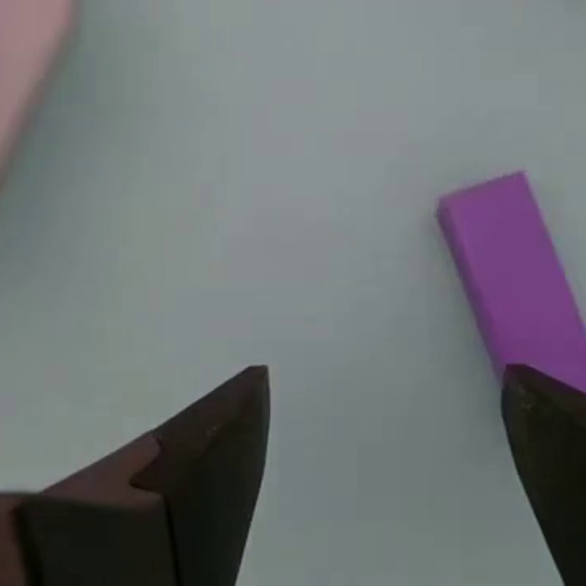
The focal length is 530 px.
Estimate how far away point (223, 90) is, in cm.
17.0
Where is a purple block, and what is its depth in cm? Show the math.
Pixel: (520, 295)
Endpoints: (478, 319), (567, 284)
Span in the image = √((567 - 478)² + (319 - 284)²) = 96 px
Real span ≈ 2.6 cm
Depth = focal length · real span / span in the image = 530 · 2.6 / 96 = 14.4 cm
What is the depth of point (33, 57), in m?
0.166
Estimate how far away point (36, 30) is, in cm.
16.2
